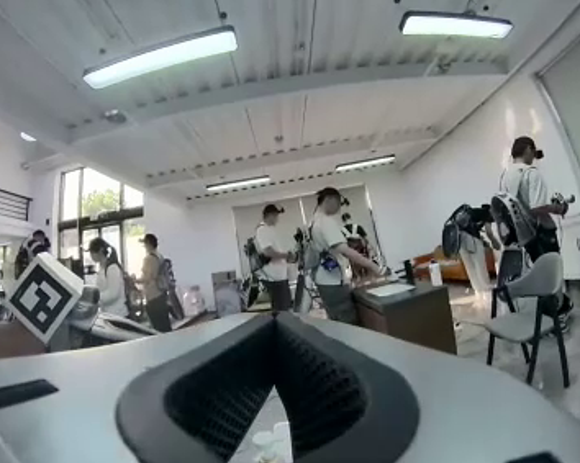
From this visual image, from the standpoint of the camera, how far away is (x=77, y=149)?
234.6 cm

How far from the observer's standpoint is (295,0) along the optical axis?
1375 millimetres

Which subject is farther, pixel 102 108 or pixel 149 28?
pixel 102 108

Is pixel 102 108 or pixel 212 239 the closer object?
pixel 102 108

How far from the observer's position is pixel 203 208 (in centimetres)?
558.9

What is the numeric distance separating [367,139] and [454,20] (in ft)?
9.51

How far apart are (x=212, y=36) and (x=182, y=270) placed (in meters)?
5.15

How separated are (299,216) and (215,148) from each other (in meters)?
2.52

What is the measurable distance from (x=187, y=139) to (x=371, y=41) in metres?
2.65

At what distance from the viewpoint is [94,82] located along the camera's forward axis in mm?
1305

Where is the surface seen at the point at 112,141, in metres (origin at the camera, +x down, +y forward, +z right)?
(-1.157, 2.745, -2.416)

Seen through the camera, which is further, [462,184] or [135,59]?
[462,184]

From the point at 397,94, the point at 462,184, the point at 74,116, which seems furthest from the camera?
the point at 462,184

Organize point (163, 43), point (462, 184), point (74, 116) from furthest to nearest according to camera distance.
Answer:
point (462, 184) → point (74, 116) → point (163, 43)

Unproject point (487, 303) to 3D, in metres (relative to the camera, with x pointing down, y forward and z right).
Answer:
(1.007, 2.771, 2.542)

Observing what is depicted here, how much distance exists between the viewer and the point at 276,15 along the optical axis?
4.890 feet

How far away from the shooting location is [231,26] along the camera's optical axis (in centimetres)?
126.0

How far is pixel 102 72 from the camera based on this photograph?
1.25m

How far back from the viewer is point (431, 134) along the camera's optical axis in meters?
4.15

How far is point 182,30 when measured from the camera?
1.44 m

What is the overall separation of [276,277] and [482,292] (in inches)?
110.91

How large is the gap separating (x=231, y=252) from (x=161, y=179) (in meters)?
2.23

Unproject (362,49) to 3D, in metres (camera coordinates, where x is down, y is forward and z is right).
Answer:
(-1.765, 2.007, 0.751)
